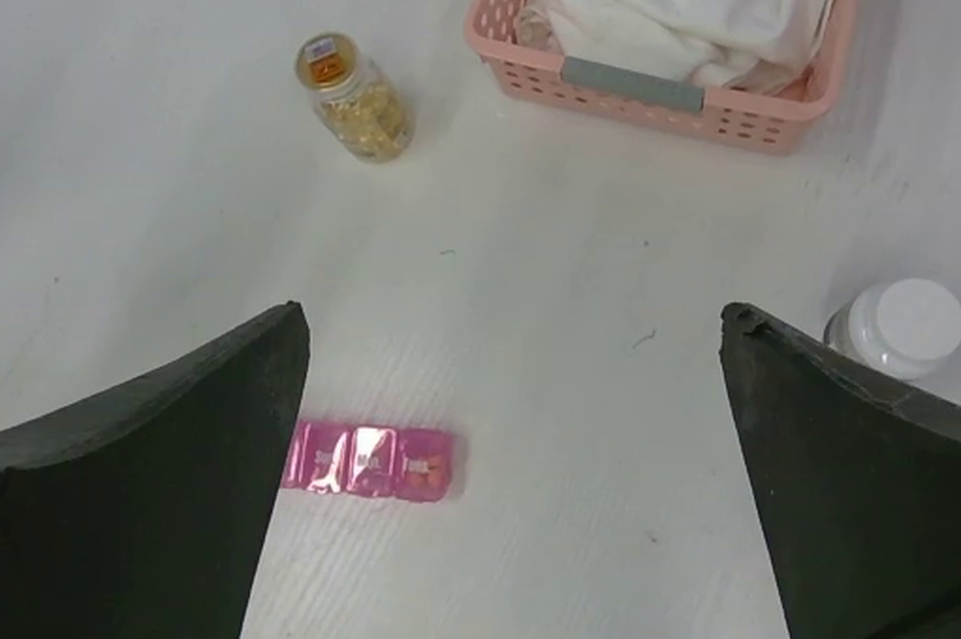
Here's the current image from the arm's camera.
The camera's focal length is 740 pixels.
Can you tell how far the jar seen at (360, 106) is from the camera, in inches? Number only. 17
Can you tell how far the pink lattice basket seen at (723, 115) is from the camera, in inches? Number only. 17
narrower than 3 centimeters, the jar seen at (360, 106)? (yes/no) no
